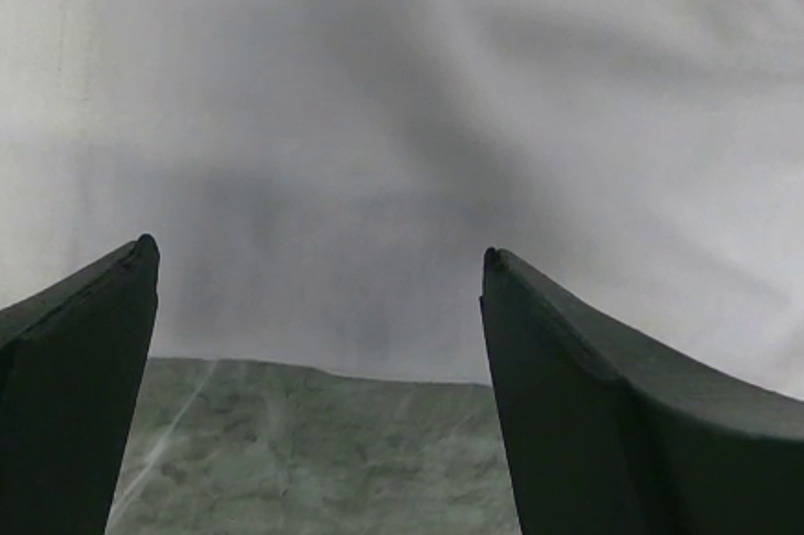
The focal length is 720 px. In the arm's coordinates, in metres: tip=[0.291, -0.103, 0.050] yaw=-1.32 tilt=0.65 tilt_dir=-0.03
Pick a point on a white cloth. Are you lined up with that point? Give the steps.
White cloth: pixel (346, 10)
Spot straight below the gripper: (294, 204)
Gap right in the picture: about 0.013 m
Gap up in the picture: about 0.050 m
Picture right, in the arm's axes = (cos(yaw), sin(yaw)) = (cos(-1.32), sin(-1.32)) = (0.248, -0.969)
Picture up, in the arm's axes = (-sin(yaw), cos(yaw)) = (0.969, 0.248)
Move = gap right * picture right + gap up * picture up = 0.013 * (0.248, -0.969) + 0.050 * (0.969, 0.248) = (0.052, 0.000) m
Goal = tip + move = (0.291, -0.103) + (0.052, 0.000) = (0.343, -0.103) m
Length of the move = sqrt(0.052^2 + 0.000^2) = 0.052 m
Lined up (within 0.02 m)? 0.052 >= 0.02, so no
